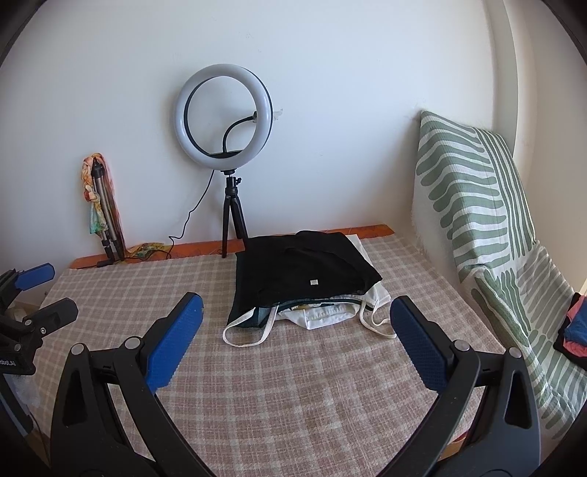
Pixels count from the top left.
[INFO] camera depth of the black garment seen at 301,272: 41.3 cm
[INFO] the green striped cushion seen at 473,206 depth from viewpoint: 48.3 cm
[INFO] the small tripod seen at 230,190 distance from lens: 52.0 cm
